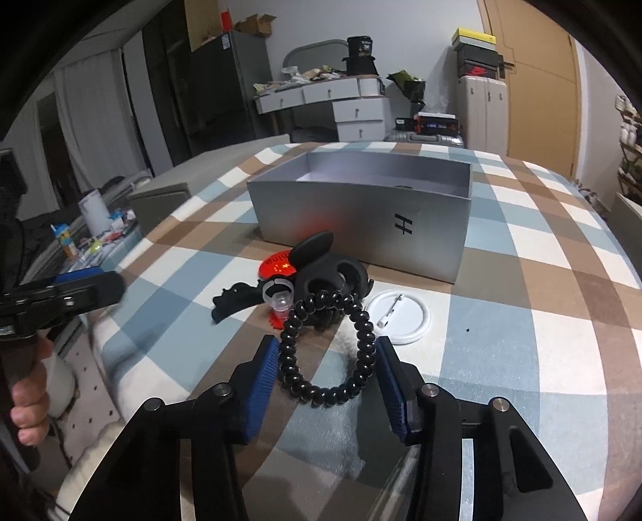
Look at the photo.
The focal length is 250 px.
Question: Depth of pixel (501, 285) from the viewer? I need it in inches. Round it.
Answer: 6 inches

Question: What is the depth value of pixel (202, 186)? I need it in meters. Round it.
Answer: 0.41 meters

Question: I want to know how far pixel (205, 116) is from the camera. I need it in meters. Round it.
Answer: 1.69 meters

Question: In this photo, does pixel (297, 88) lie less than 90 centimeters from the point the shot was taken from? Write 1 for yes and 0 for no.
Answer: 0

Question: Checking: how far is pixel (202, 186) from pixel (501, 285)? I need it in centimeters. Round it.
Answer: 49 centimeters

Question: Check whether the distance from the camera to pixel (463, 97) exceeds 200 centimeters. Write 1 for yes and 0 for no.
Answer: 0

